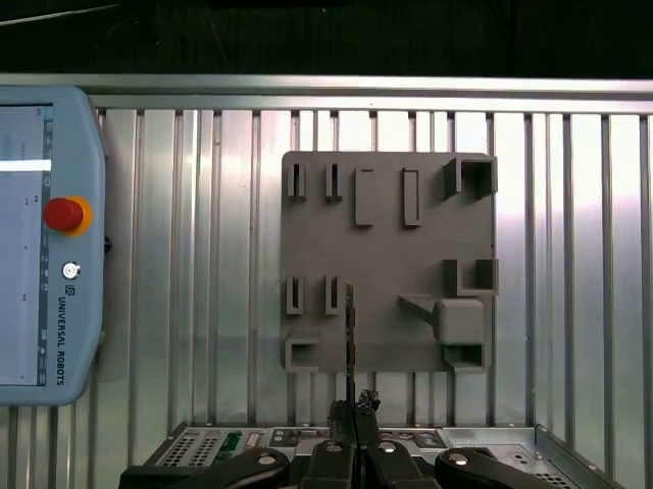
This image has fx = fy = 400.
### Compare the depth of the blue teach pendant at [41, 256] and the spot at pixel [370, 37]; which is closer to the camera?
the blue teach pendant at [41, 256]

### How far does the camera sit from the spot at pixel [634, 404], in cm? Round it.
approx. 39 centimetres

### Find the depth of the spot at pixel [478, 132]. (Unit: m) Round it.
approx. 0.41 metres

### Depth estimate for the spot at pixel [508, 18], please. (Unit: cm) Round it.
approx. 109 centimetres

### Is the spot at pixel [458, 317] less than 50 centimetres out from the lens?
yes

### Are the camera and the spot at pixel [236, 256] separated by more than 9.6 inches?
yes

